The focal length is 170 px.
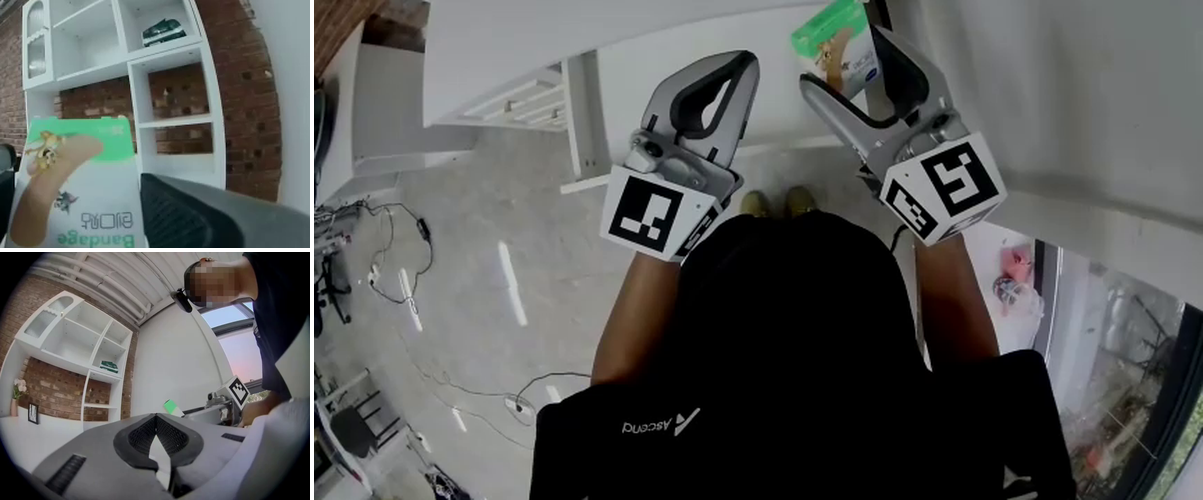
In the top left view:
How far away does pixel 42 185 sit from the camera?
0.075 m

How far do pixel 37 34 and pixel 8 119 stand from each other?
1.283m

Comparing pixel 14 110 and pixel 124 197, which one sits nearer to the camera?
pixel 124 197

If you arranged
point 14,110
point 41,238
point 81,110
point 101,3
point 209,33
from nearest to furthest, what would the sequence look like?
point 41,238 < point 101,3 < point 209,33 < point 81,110 < point 14,110

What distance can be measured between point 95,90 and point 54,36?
1.513 ft

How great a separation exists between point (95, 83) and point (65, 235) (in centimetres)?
113.7

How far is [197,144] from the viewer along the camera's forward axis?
97.9 cm

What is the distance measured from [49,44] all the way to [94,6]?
35.2cm

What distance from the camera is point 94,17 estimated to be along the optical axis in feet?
2.613

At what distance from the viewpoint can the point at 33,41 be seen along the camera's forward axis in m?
0.815

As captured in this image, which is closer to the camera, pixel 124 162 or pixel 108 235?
pixel 108 235

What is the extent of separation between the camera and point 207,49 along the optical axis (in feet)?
1.987

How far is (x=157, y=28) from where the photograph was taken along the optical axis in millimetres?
651

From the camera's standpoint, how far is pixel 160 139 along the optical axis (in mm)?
1028

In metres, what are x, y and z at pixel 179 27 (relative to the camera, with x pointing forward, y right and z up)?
(0.615, 0.113, 0.352)

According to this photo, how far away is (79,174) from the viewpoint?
8.7 cm

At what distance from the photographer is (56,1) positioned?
2.604 ft

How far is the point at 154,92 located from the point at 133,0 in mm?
516

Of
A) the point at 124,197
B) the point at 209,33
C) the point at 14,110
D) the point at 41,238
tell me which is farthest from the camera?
the point at 14,110

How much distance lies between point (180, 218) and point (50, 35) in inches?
41.19

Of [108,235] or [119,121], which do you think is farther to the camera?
[119,121]

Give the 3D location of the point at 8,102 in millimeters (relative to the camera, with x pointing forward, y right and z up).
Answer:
(1434, -1620, 185)

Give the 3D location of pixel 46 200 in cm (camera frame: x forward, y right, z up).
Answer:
(7.3, -5.0, -4.2)
